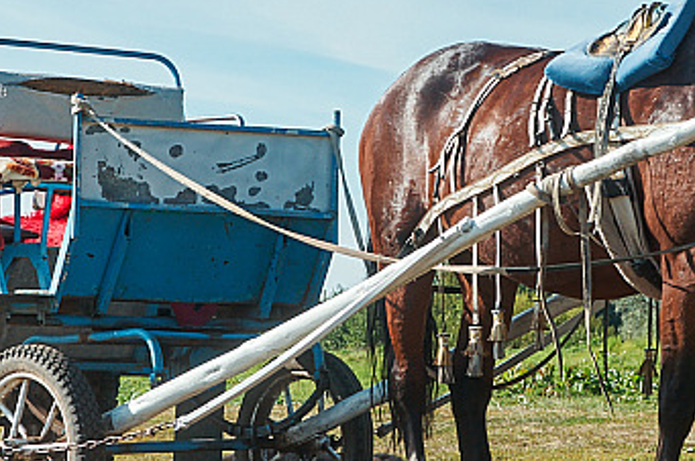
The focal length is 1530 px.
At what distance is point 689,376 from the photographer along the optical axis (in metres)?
5.92

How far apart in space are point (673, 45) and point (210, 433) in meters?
2.72

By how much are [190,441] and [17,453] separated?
0.76m

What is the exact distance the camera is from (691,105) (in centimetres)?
587

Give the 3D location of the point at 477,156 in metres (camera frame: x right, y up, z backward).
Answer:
(0.58, 0.33, -6.77)

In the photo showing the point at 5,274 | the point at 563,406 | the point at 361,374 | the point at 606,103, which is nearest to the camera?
the point at 606,103

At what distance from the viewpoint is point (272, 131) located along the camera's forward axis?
7.28 m

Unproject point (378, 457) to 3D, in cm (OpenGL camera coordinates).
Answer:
(17, -127, -866)

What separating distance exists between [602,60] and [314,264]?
6.62 ft

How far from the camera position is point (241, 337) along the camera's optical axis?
725 centimetres

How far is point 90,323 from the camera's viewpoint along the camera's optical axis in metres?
7.29

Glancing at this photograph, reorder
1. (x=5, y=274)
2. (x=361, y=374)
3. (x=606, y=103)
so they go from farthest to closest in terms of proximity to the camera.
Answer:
(x=361, y=374) > (x=5, y=274) > (x=606, y=103)

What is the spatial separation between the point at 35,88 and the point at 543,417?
6839 millimetres

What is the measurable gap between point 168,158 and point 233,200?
387mm

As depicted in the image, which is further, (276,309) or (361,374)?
(361,374)

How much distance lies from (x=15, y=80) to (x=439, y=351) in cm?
275

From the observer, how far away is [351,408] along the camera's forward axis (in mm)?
7026

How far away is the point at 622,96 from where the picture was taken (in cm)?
609

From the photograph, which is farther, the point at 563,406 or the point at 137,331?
the point at 563,406

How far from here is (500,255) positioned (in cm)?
649

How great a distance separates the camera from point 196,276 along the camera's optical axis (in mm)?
7339

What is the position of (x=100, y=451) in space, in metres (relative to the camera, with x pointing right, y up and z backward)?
(-1.04, -0.93, -6.54)

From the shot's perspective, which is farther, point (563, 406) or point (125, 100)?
point (563, 406)
